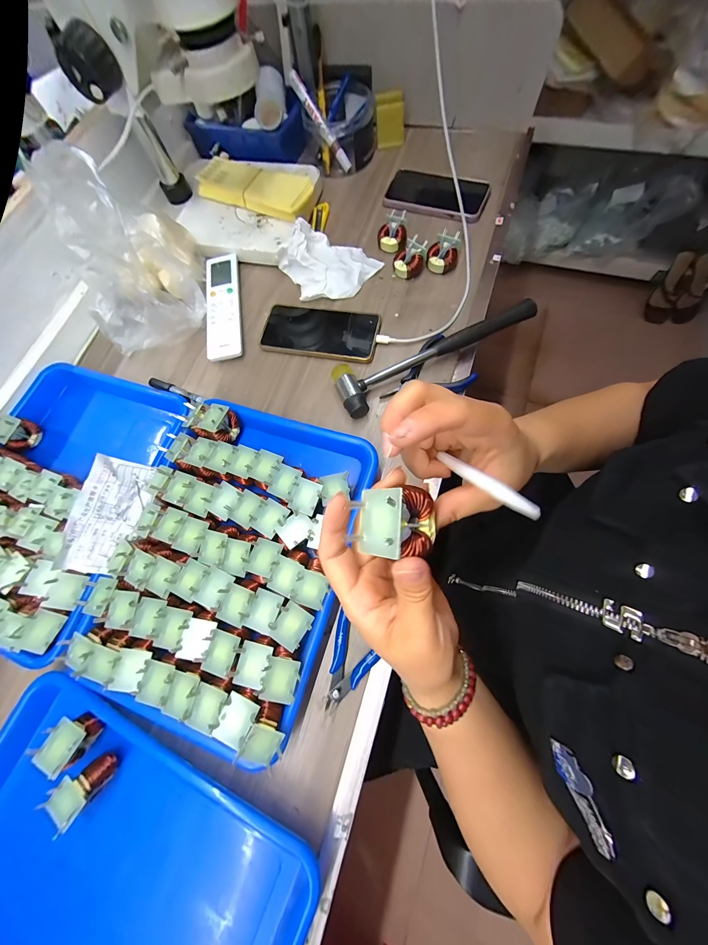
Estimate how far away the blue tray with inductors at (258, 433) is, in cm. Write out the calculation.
Edge pixels: (232, 402), (232, 763)
Actual size parallel to the image plane ≈ 39.5 cm
Size in the image = 763 − 402 = 361 px
Focal length ≈ 300 px
Depth = focal length × actual size ÷ size in the image = 300 × 39.5 ÷ 361 = 32.8 cm
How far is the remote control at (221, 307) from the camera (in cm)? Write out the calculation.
Edge pixels: (223, 255), (223, 361)
Actual size parallel to the image plane ≈ 15.9 cm
Size in the image = 361 − 255 = 106 px
Depth = focal length × actual size ÷ size in the image = 300 × 15.9 ÷ 106 = 45.0 cm
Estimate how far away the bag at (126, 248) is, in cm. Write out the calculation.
Edge pixels: (64, 141), (160, 346)
Actual size parallel to the image plane ≈ 28.8 cm
Size in the image = √((160 − 64)² + (346 − 141)²) = 226 px
Depth = focal length × actual size ÷ size in the image = 300 × 28.8 ÷ 226 = 38.2 cm
